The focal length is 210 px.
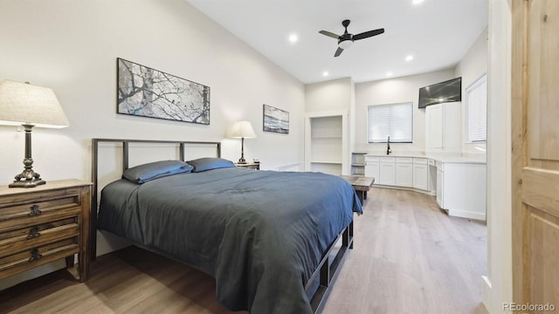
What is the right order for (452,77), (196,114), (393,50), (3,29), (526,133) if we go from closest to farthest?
(526,133) < (3,29) < (196,114) < (393,50) < (452,77)

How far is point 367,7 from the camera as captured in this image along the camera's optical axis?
2830mm

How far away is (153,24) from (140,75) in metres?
0.65

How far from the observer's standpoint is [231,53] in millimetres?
3537

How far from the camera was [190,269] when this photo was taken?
5.83 ft

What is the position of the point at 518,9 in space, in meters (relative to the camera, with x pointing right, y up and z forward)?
(1.15, 0.72, 1.00)

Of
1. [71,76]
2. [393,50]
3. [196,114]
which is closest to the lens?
[71,76]

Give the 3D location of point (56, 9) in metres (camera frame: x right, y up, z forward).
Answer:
(-1.83, 1.22, 1.71)

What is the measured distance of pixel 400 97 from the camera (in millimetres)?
5469

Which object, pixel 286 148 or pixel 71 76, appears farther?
pixel 286 148

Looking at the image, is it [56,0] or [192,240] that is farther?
[56,0]

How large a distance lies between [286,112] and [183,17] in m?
2.93

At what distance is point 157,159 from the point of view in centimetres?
247

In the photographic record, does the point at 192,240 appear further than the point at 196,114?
No

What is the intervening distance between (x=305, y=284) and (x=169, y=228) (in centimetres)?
92

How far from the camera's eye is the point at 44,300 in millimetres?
1392

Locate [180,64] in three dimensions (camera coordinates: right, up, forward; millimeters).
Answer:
(-1285, 1206, 2693)

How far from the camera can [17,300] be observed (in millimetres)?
1388

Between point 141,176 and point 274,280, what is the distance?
158cm

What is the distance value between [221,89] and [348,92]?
11.6ft

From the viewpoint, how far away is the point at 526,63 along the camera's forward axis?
37.4 inches

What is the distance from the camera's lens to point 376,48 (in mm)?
3938

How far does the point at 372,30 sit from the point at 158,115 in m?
3.14
